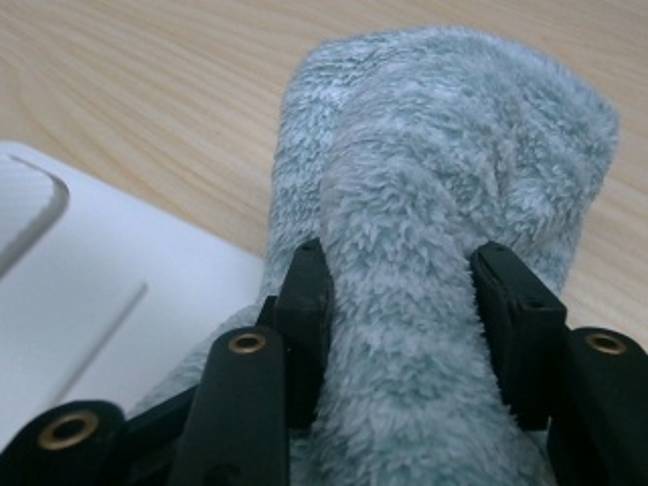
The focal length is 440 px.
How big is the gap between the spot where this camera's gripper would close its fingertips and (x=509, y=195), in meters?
0.037

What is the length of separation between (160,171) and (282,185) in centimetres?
8.9

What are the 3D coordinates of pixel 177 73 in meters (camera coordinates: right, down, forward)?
(-0.063, -0.073, 0.196)

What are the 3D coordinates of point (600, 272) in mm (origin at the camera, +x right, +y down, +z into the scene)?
(96, 10, 144)

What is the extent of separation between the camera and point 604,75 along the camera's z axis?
190mm

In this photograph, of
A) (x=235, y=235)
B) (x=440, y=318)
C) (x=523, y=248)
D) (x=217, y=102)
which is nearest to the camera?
(x=440, y=318)

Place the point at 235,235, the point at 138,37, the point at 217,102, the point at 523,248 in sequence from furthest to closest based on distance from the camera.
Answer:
1. the point at 138,37
2. the point at 217,102
3. the point at 235,235
4. the point at 523,248

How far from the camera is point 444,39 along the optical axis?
94mm

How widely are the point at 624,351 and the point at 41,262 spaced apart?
0.162 meters

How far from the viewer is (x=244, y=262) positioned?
149 mm

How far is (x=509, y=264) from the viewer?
0.249ft

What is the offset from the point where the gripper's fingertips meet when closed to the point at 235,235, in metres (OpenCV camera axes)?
(-0.048, -0.011, 0.045)

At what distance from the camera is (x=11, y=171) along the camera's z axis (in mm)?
170

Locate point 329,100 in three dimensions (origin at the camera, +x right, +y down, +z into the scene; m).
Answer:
(0.001, -0.033, 0.100)

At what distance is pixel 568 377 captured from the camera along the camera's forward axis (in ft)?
0.201

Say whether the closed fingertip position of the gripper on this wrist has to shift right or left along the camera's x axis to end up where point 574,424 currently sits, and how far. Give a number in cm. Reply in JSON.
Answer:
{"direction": "right", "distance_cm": 1.7}

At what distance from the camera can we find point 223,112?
0.184 meters

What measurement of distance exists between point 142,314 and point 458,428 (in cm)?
11.2

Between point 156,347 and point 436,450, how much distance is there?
10.5 cm

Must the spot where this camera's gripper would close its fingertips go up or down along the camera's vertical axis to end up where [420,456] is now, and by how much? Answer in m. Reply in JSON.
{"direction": "down", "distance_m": 0.017}

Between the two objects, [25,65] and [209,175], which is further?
[25,65]

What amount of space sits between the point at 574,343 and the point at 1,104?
0.224 meters

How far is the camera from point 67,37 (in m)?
0.210

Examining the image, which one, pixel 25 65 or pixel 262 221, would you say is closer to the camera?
pixel 262 221

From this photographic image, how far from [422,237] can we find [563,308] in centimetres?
2.4

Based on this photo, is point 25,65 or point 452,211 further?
point 25,65

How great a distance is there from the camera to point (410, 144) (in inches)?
3.05
